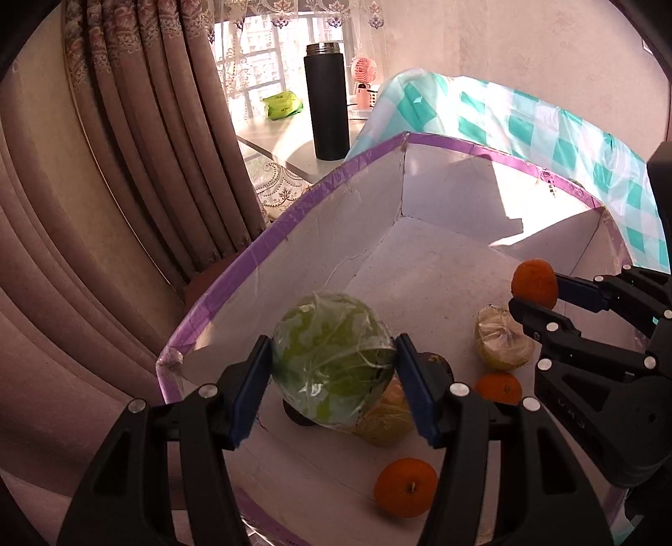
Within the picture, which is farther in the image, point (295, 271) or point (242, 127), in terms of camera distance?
point (242, 127)

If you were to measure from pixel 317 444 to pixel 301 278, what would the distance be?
13.4 cm

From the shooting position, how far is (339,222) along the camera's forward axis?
0.221m

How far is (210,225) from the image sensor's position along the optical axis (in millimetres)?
678

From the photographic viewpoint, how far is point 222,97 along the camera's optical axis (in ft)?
1.627

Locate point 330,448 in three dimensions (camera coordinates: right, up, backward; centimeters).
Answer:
(-0.3, -13.3, -16.8)

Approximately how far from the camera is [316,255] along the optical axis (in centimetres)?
21.1

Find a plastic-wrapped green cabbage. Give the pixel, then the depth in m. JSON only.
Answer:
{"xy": [332, 361], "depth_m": 0.091}

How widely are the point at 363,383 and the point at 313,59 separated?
0.437 meters

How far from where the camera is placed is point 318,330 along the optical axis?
3.86 inches

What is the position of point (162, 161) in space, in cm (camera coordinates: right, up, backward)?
(-41.9, 27.5, -48.0)

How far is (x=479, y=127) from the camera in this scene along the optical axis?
34.7 cm

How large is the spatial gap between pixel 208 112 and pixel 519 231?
690 millimetres

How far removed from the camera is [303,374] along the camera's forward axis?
0.304 ft

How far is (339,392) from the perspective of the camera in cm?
9.0

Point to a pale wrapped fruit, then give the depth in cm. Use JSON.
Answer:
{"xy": [502, 342], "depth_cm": 17.4}

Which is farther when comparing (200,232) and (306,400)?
(200,232)

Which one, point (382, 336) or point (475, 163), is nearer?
point (382, 336)

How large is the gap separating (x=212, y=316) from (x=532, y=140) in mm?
602
